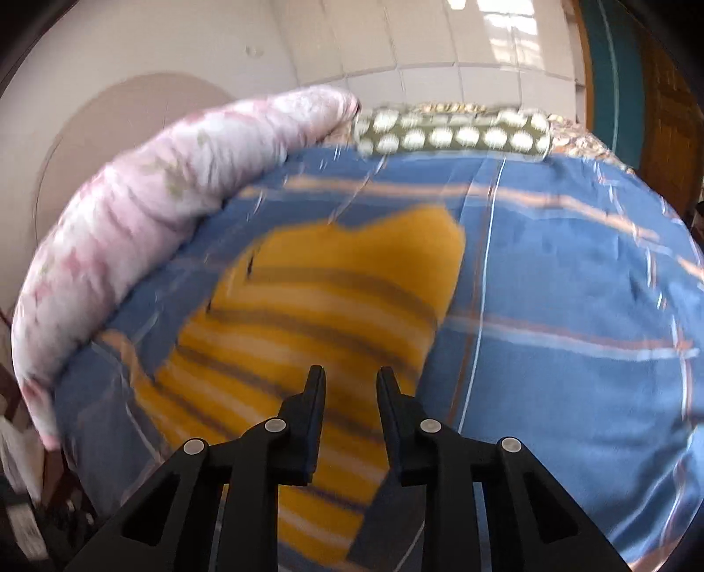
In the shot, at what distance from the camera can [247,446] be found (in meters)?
0.069

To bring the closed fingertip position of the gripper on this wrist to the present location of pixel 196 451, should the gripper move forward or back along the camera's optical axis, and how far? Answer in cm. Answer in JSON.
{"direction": "back", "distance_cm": 6.4}

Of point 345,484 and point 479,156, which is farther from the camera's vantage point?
point 479,156

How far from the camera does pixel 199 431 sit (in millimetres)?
155

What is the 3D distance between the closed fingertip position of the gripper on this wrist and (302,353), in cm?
4.6

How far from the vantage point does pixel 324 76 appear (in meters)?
1.616

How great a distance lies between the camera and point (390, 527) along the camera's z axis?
0.117 metres

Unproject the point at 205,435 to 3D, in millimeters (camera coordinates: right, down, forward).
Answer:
(-99, 93, 153)

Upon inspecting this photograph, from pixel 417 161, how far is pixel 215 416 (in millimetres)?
500

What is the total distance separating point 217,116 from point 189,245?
1.110 feet

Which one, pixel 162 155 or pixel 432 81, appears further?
pixel 432 81

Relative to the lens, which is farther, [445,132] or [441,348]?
[445,132]

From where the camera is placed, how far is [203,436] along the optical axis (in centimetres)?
15.3

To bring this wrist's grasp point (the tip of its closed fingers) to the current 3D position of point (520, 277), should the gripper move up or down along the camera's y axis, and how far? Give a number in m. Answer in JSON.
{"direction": "up", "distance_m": 0.060}

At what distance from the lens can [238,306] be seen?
0.208 metres

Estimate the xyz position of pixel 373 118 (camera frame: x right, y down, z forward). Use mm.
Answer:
(52, -379, 463)

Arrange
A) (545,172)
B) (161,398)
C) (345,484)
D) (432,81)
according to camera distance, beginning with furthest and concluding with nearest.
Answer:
(432,81) → (545,172) → (161,398) → (345,484)

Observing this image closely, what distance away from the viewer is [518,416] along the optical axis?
14.2 cm

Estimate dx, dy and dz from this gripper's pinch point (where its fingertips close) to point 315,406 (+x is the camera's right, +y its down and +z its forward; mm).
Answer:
(-13, 2, -34)

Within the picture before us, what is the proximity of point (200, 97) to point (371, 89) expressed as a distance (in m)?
1.246

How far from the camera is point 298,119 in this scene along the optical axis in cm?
68.0

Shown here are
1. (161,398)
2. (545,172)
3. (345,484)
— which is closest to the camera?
(345,484)

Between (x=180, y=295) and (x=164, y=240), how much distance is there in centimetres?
15.5

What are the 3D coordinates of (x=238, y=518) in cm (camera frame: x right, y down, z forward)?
(-2.5, 5.0, 4.4)

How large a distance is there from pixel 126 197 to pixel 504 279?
1.987 ft

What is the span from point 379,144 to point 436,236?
37.2cm

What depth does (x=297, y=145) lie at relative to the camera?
674mm
